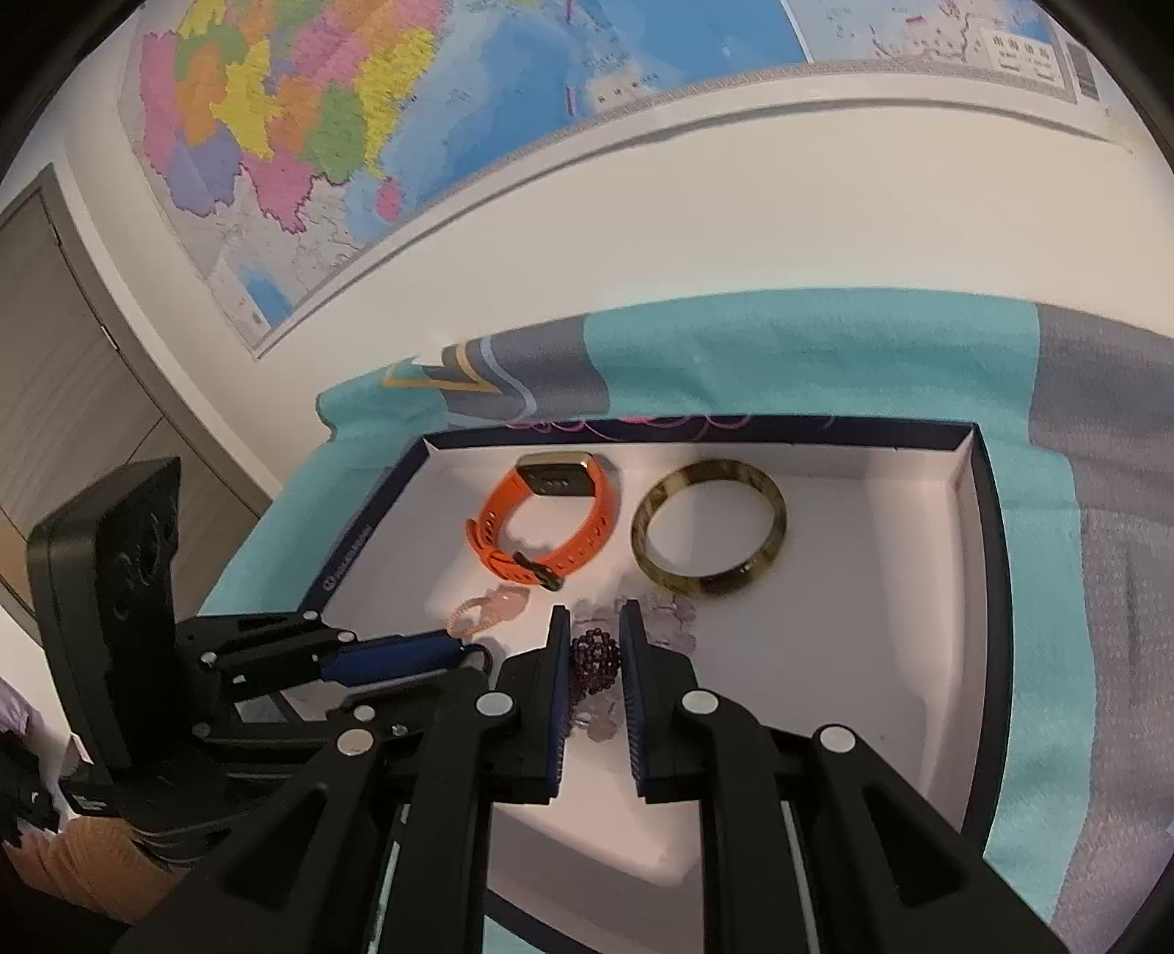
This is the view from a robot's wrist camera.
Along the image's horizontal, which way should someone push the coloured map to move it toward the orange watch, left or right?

right

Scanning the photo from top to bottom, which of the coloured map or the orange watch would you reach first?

the coloured map

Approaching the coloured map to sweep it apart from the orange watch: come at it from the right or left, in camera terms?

right

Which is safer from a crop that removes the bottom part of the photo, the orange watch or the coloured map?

the coloured map

